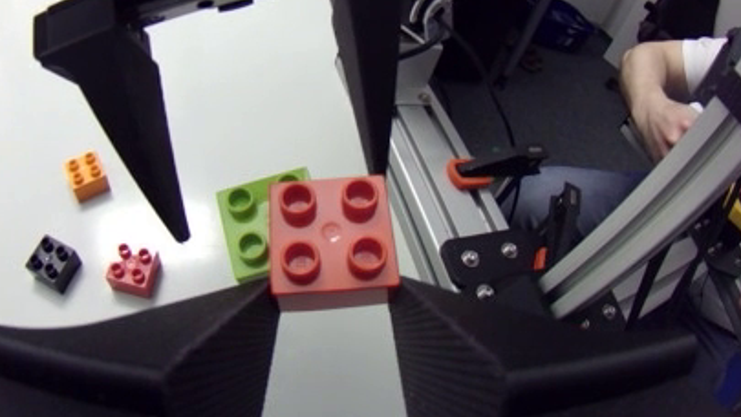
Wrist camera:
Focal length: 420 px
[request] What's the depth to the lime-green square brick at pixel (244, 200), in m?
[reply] 0.139
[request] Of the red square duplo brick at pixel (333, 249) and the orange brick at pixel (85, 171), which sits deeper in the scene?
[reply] orange brick
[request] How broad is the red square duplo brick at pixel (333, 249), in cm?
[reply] 3.2
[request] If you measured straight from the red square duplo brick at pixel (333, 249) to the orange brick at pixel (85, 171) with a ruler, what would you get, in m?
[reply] 0.280
